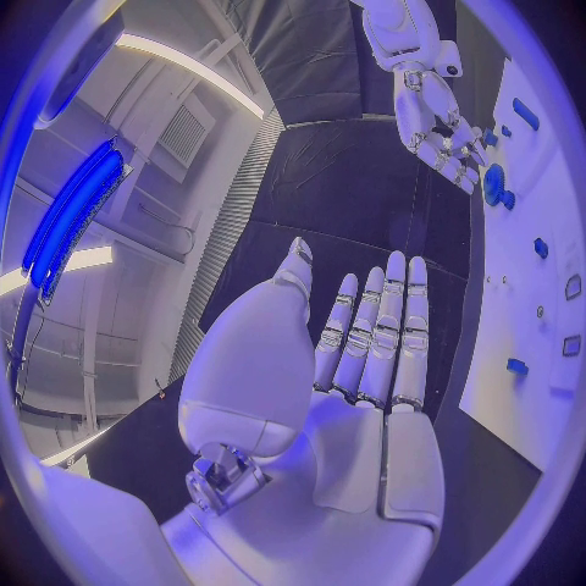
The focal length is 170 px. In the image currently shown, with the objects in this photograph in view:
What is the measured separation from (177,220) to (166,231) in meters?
0.172

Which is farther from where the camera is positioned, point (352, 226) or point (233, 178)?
point (233, 178)

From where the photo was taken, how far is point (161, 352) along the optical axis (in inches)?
55.87

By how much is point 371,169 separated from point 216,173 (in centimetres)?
159.2

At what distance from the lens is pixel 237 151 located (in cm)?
150.8

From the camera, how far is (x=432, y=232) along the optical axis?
590mm

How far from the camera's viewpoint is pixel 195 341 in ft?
3.977

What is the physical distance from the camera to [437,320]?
0.534 metres

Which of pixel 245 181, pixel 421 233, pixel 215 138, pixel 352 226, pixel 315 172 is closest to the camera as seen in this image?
pixel 421 233

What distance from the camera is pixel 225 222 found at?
133.3 centimetres

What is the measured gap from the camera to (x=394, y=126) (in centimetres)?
75.6

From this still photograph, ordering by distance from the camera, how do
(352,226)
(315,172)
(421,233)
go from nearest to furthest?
1. (421,233)
2. (352,226)
3. (315,172)

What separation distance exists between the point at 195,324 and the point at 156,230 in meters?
1.140

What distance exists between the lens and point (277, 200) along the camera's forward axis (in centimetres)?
103.3

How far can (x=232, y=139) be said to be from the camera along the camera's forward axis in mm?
1551

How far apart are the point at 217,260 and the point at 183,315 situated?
1.893 ft

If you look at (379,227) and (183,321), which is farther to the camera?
(183,321)

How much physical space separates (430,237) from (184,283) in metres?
1.913

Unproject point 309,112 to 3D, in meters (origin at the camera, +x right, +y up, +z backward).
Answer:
(0.107, 1.175, -1.019)

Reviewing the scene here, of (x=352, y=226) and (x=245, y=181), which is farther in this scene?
(x=245, y=181)

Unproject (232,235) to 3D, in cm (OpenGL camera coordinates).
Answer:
(-51.1, 39.5, -124.7)

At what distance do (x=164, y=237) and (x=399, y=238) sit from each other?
2.270m

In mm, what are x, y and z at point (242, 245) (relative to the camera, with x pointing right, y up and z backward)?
(-369, 276, -1086)
